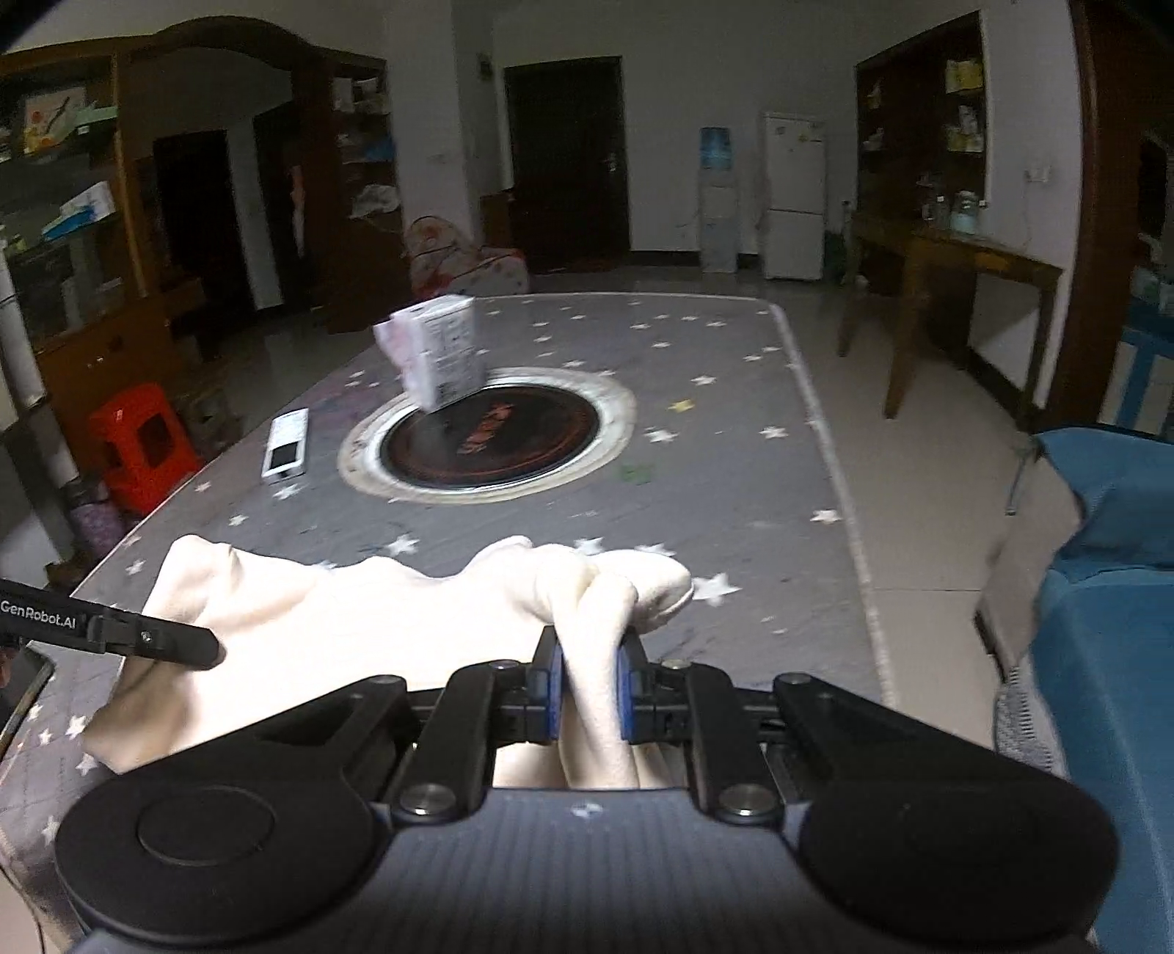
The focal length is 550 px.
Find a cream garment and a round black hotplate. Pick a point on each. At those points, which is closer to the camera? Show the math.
Cream garment: at (246, 601), depth ≈ 19.7 cm
Round black hotplate: at (507, 432), depth ≈ 56.3 cm
Comparison: 19.7 < 56.3
Closer to the camera: cream garment
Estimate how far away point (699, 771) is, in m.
0.062
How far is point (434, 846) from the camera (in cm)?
4.7
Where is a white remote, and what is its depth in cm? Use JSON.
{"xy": [287, 432], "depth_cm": 57.3}
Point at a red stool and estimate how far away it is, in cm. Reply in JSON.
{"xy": [148, 448], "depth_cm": 157.4}
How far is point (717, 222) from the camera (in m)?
4.134
